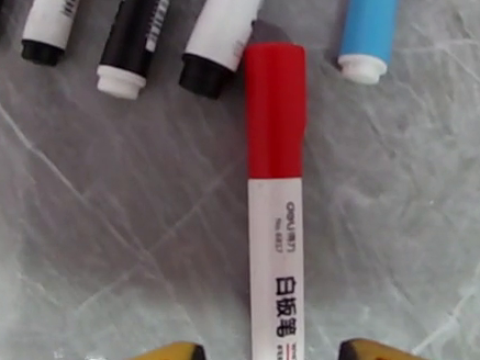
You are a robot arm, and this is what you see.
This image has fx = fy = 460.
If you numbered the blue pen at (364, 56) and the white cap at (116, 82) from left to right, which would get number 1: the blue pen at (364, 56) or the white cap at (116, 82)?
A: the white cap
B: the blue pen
A
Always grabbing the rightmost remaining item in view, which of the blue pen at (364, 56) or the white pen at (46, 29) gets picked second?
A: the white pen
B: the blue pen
A
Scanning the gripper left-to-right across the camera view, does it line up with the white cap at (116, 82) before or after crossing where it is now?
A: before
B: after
A
